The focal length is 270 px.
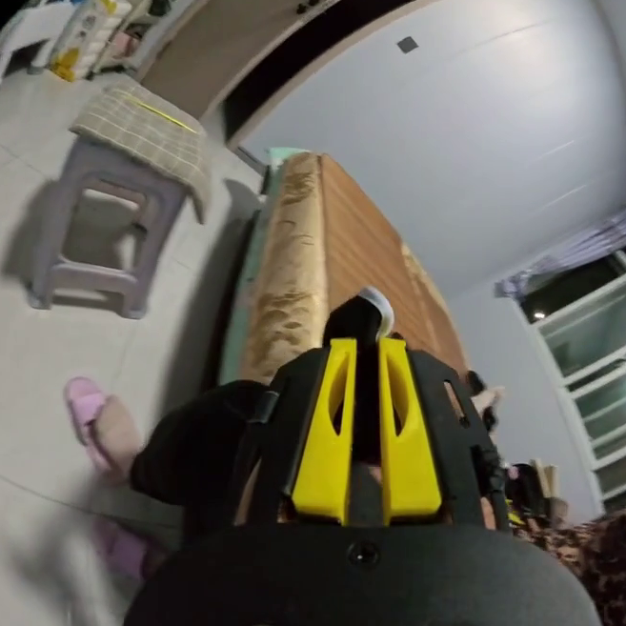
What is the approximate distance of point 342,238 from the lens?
109.8cm

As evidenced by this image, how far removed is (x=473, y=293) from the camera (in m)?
3.280

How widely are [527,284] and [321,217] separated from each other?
317.2 cm

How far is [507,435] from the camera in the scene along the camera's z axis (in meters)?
2.304

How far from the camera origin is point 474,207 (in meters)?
2.447

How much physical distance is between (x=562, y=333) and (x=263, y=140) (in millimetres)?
3872

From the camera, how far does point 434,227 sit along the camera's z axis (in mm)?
2683

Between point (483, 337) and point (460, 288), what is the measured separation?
30.12 inches

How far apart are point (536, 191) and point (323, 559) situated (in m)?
3.546

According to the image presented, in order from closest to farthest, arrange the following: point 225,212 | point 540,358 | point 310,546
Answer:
point 310,546 < point 225,212 < point 540,358

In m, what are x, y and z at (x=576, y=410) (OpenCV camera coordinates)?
(2.911, 1.022, 1.895)

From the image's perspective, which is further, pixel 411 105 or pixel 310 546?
pixel 411 105

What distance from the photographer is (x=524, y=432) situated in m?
2.195

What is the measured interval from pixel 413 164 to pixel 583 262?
91.96 inches

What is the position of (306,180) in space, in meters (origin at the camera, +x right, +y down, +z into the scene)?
(-0.054, -0.690, 1.336)

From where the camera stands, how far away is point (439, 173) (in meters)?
2.233

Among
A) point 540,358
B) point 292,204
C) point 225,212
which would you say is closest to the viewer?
point 292,204

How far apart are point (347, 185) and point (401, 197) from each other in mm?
1180

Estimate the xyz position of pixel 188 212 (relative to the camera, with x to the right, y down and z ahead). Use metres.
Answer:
(-0.736, -0.589, 1.456)

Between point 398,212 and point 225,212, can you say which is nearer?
point 225,212

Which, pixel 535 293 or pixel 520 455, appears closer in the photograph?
pixel 520 455

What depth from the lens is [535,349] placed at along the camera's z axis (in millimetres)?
2460

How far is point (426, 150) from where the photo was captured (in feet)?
6.817
